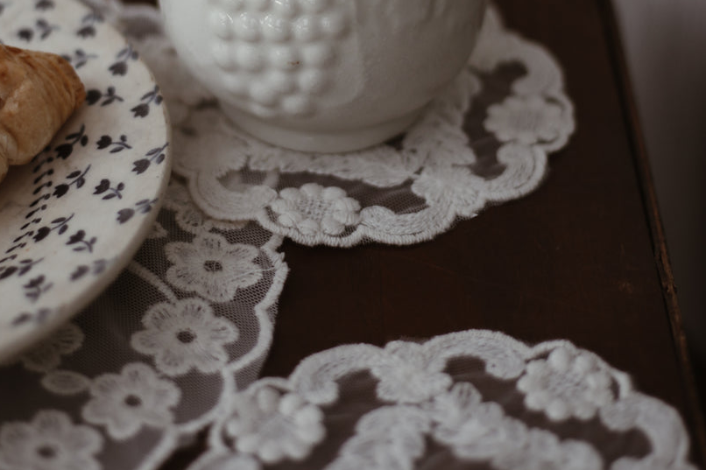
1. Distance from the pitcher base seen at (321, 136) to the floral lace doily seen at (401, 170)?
~0.031 meters
